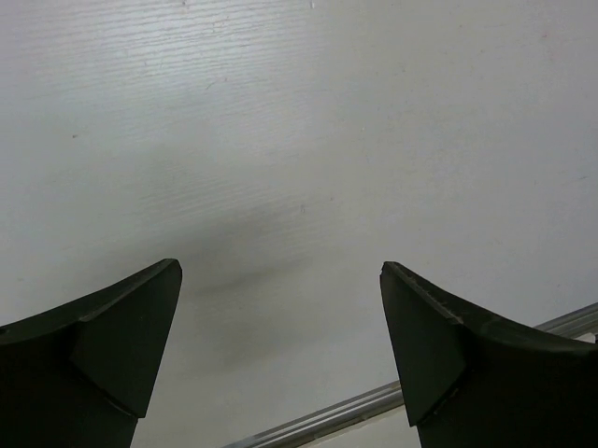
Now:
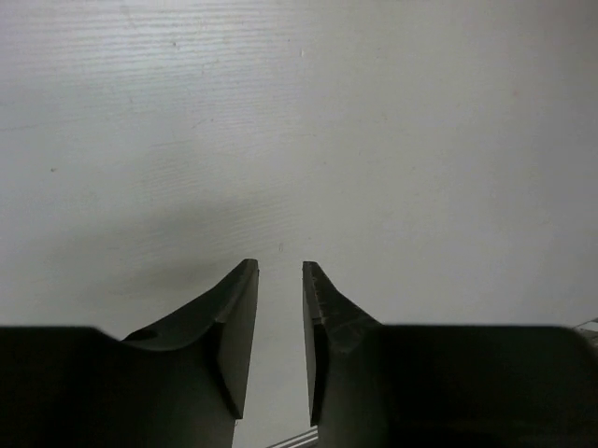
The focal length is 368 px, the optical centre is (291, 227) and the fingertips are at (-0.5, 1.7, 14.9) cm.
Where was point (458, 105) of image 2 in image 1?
[481, 52]
